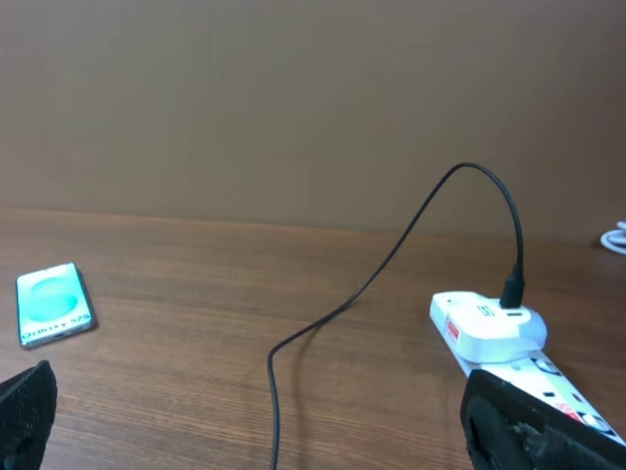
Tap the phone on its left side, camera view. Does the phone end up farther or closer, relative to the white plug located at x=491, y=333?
Closer.
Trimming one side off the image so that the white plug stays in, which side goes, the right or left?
Left.
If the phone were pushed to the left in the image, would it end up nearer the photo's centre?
No.
